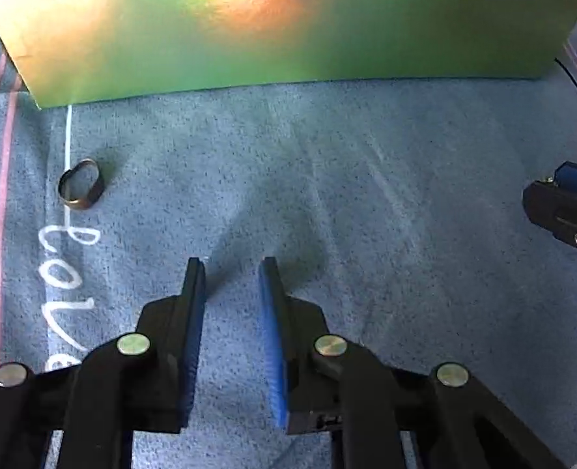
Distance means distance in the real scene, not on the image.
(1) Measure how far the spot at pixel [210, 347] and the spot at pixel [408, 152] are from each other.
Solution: 11.0 centimeters
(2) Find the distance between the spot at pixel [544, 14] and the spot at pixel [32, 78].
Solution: 23.9 centimeters
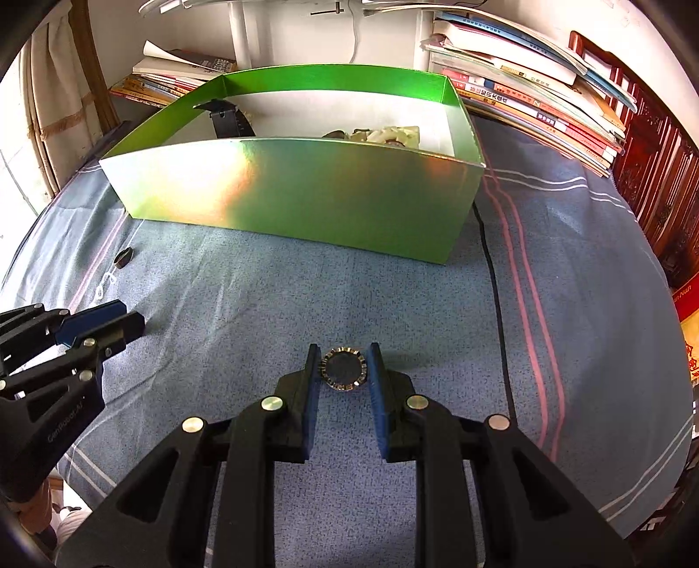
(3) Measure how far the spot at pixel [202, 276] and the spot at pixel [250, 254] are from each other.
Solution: 3.6 centimeters
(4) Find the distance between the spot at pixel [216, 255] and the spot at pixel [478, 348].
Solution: 17.3 centimeters
